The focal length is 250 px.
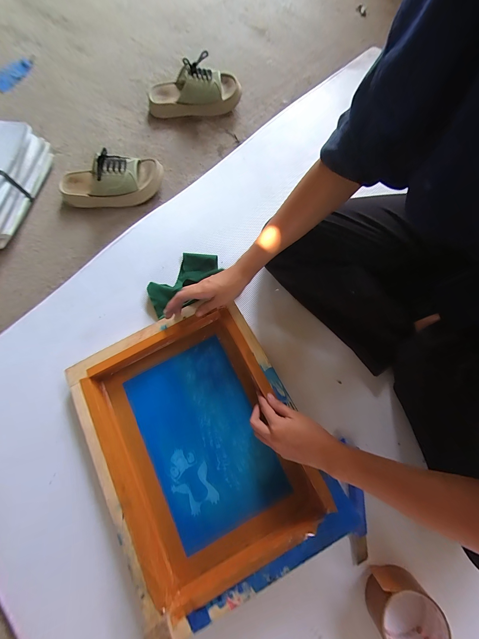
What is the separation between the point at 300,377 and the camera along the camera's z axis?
0.454 m

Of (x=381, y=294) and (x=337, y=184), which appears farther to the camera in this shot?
(x=381, y=294)

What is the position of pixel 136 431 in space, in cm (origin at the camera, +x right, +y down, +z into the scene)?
(-17.4, 18.9, 42.5)

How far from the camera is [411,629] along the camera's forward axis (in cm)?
35.5

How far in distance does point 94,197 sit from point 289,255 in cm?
48.4

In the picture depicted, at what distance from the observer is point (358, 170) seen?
1.057 ft

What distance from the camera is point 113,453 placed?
397 mm

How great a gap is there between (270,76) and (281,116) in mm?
243

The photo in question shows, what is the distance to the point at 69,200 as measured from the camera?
59.0 cm

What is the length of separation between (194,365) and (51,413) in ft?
0.941

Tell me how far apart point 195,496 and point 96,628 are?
24.1cm

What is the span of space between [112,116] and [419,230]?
2.706ft

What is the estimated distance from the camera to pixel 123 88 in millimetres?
720

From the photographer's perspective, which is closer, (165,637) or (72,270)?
(165,637)

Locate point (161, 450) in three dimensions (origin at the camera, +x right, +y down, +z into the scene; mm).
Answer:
(-130, 221, 422)

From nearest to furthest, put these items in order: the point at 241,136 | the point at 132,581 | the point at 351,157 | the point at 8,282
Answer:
the point at 351,157 < the point at 132,581 < the point at 8,282 < the point at 241,136

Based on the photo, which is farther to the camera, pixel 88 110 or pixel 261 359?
pixel 88 110

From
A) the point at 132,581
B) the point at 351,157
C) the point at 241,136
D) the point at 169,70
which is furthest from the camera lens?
the point at 169,70

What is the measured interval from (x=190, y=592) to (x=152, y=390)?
0.283 metres

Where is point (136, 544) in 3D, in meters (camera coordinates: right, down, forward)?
(-0.148, 0.325, 0.362)

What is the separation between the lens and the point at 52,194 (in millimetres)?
639

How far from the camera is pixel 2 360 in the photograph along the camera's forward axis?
0.474 meters

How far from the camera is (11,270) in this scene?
0.577 metres
